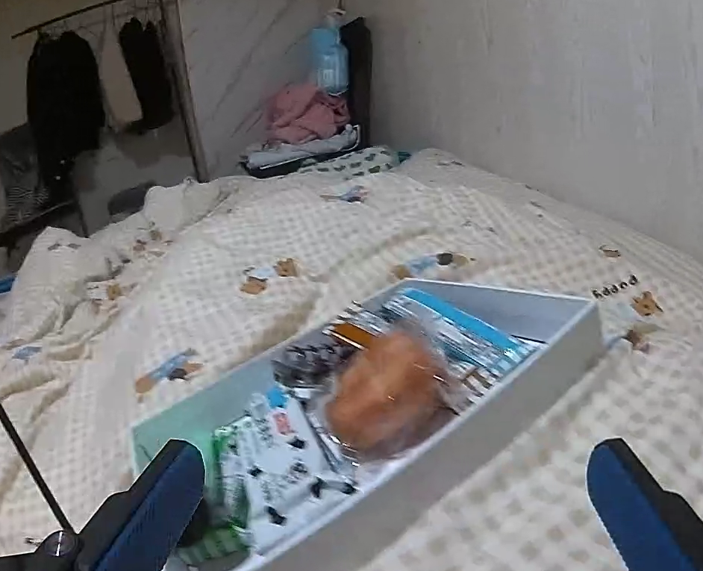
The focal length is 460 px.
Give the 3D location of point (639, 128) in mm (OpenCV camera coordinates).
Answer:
(516, -300, 683)

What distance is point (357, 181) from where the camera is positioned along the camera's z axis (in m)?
0.699

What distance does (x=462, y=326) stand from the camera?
30.6cm

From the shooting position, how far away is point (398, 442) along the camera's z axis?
22.5 cm

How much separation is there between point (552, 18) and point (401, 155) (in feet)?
2.471

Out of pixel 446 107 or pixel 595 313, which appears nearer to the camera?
pixel 595 313

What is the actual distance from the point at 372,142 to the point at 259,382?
1633 mm

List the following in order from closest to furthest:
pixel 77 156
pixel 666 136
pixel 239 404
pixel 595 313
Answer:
pixel 595 313 → pixel 239 404 → pixel 666 136 → pixel 77 156

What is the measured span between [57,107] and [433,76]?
181.4 centimetres

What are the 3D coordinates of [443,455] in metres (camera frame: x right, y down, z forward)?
(0.038, 0.072, 0.181)

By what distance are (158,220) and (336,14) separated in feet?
3.985

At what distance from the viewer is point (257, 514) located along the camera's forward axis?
20.3 cm

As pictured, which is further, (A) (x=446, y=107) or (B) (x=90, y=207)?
(B) (x=90, y=207)

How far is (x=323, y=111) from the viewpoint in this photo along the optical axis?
5.282ft

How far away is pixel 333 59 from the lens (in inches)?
60.92

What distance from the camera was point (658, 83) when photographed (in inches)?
23.98

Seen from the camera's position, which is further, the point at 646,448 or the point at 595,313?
the point at 595,313

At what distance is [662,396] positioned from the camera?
0.672ft

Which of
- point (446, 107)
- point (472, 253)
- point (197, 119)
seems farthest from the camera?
point (197, 119)

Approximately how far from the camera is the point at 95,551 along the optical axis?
0.204 feet

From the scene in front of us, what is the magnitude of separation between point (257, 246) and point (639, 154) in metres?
0.690

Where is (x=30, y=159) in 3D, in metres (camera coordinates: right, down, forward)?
(-1.763, -0.709, 1.991)

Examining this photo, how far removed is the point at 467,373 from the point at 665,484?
0.136 m
